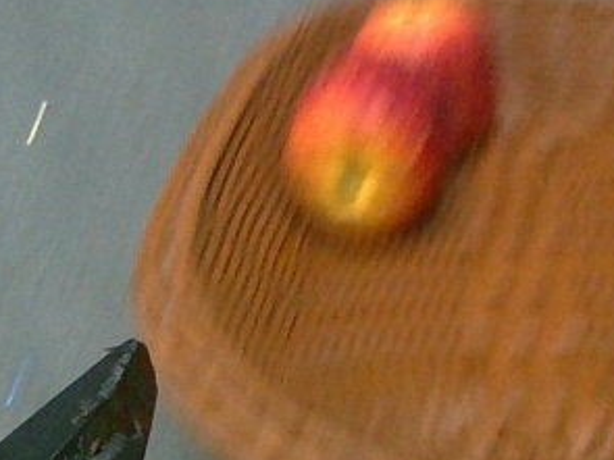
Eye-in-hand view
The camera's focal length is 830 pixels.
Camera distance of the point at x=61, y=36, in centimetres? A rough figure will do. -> Roughly 55 cm.
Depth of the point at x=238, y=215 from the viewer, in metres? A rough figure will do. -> Roughly 0.30 m.
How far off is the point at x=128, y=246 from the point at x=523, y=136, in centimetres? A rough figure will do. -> Roughly 19 cm.
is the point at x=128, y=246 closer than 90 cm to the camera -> Yes.
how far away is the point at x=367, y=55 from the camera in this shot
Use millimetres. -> Roughly 323 mm.
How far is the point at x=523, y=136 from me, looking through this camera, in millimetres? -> Roughly 397 mm.
